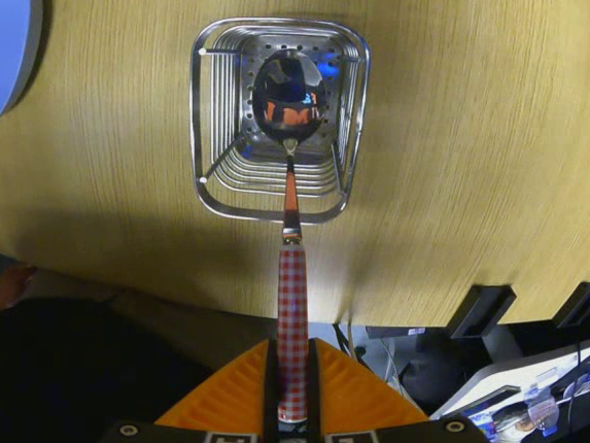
range delta the spot at (255, 63) minus the spot at (211, 428): 122 millimetres
pixel of the spoon: (291, 318)
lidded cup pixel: Not found
the spot at (469, 107) camera range: 209 millimetres
